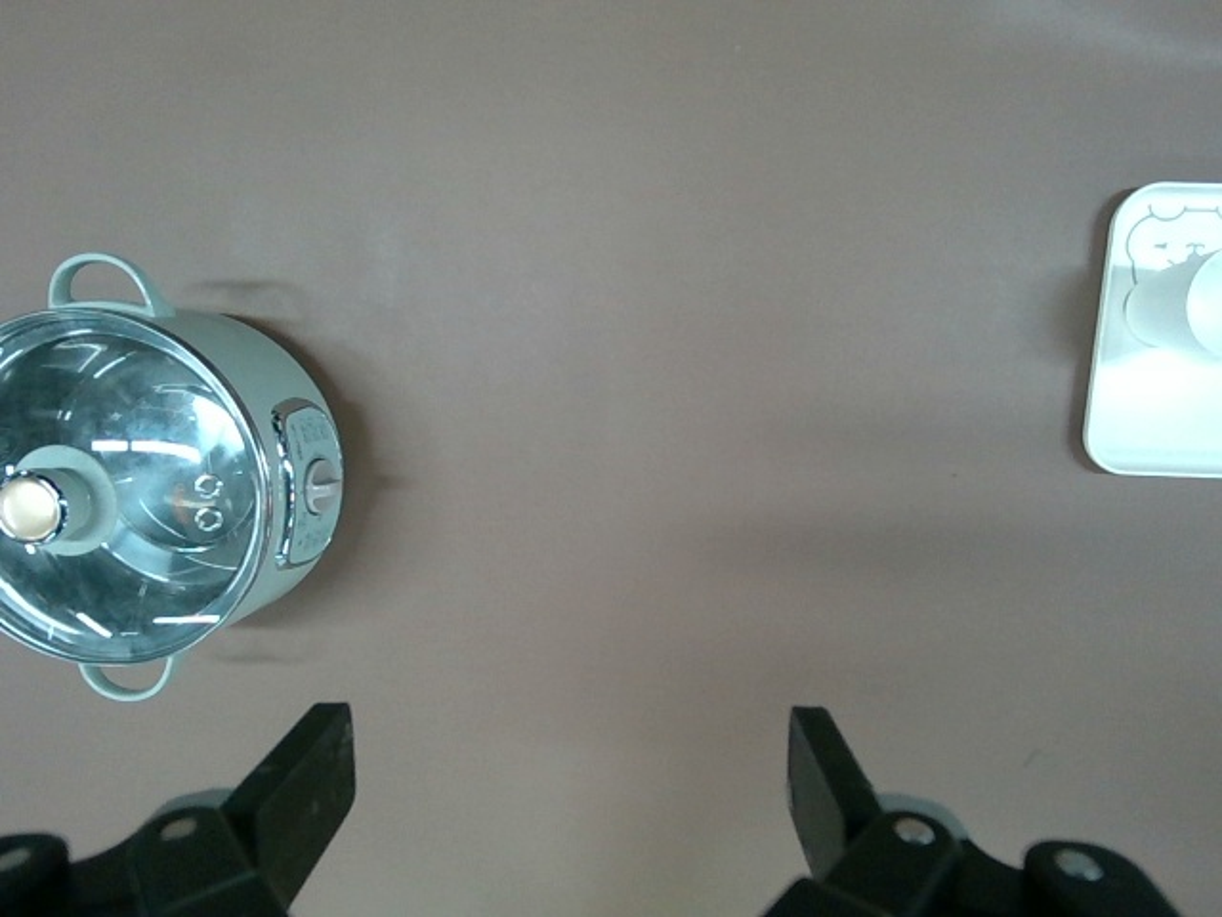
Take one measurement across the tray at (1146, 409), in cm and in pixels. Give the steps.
Real span ≈ 22.1 cm
Edge pixels: (1152, 184), (1152, 474)
Apparent span = 474 - 184 = 290 px
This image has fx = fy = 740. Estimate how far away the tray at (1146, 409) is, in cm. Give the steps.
Depth = focal length * real span / apparent span = 740 * 22.1 / 290 = 56.4 cm
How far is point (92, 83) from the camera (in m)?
0.58
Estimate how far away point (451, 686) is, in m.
0.64
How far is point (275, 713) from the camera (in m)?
0.65
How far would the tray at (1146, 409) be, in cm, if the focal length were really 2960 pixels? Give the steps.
Depth = focal length * real span / apparent span = 2960 * 22.1 / 290 = 225.6 cm
